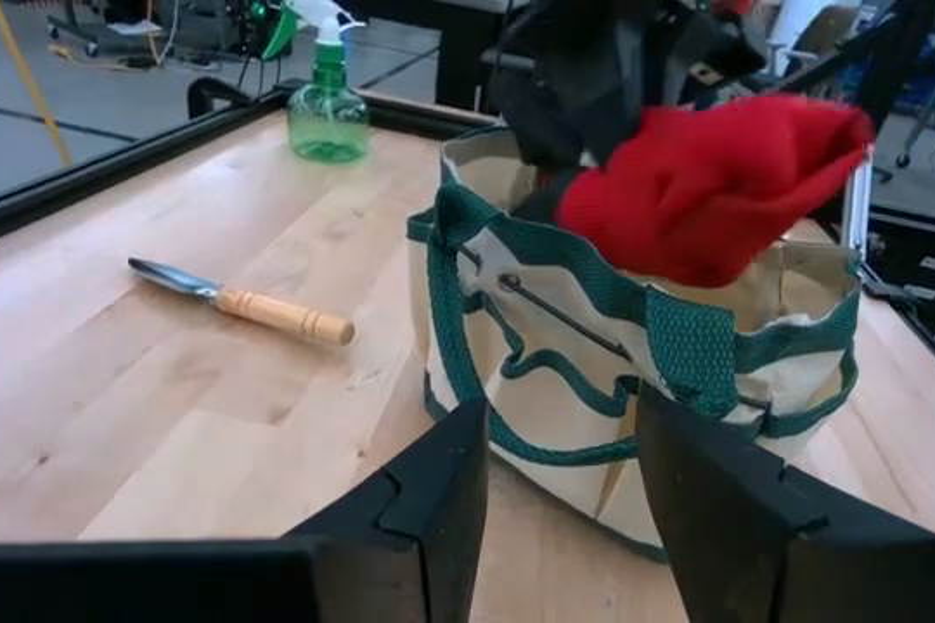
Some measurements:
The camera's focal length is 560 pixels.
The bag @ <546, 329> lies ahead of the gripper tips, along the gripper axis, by 2.5 inches.
